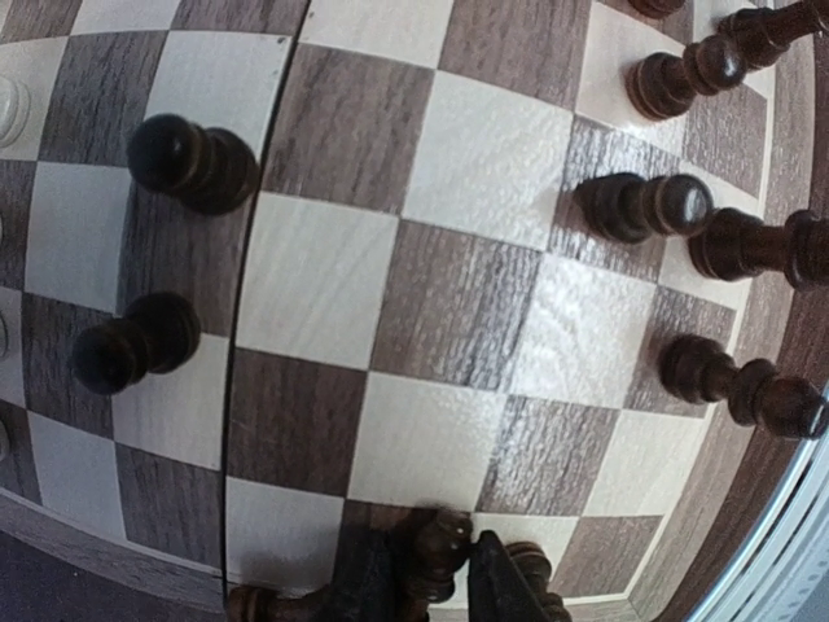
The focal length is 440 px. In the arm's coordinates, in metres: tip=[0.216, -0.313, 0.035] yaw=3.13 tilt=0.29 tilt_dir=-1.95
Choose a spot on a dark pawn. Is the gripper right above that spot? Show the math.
Dark pawn: at (194, 165)
Going straight down, the gripper lands at: (431, 549)
Error right in the picture: about -0.036 m
Error up in the picture: about 0.081 m
Picture right, in the arm's axes = (cos(yaw), sin(yaw)) = (cos(3.13), sin(3.13)) = (-1.000, 0.012)
Picture up, in the arm's axes = (-sin(yaw), cos(yaw)) = (-0.012, -1.000)
Move = error right * picture right + error up * picture up = -0.036 * (-1.000, 0.012) + 0.081 * (-0.012, -1.000) = (0.035, -0.081) m
New position = tip + move = (0.216, -0.313) + (0.035, -0.081) = (0.251, -0.394) m
Length of the move = sqrt(0.035^2 + (-0.081)^2) = 0.088 m
Lined up (within 0.02 m)? 0.088 >= 0.02, so no
